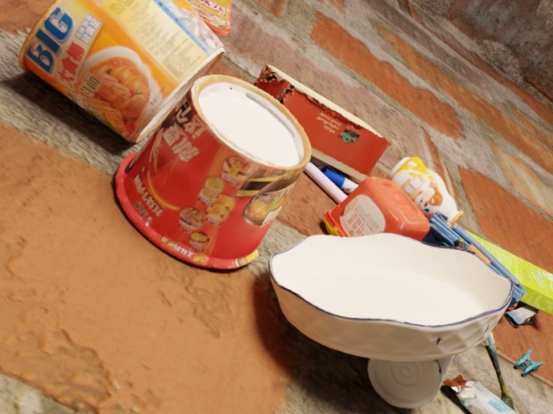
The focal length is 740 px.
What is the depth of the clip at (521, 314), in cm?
94.1
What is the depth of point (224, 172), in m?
0.551
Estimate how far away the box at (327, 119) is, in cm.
88.4
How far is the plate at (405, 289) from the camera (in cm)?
62.2
